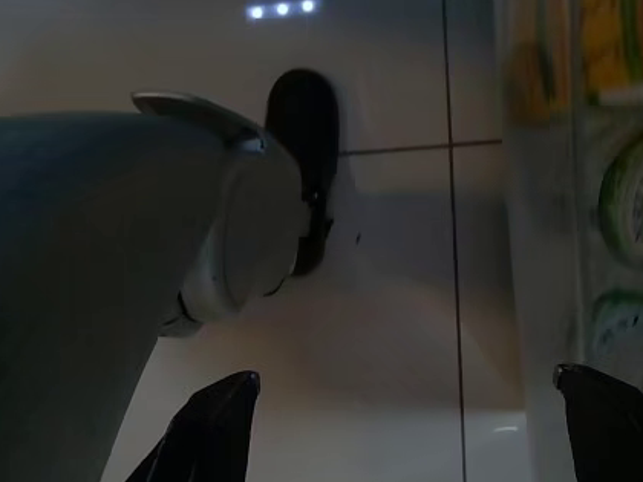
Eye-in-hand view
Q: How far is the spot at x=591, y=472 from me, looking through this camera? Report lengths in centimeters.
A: 9.4 cm
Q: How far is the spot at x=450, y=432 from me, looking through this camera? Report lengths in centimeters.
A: 65.0 cm
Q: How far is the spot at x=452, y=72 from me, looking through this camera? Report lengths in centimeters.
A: 59.7 cm
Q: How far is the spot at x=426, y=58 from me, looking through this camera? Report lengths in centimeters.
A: 59.5 cm
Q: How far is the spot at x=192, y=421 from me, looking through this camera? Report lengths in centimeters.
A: 8.9 cm
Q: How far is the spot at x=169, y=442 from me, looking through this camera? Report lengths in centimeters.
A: 8.4 cm
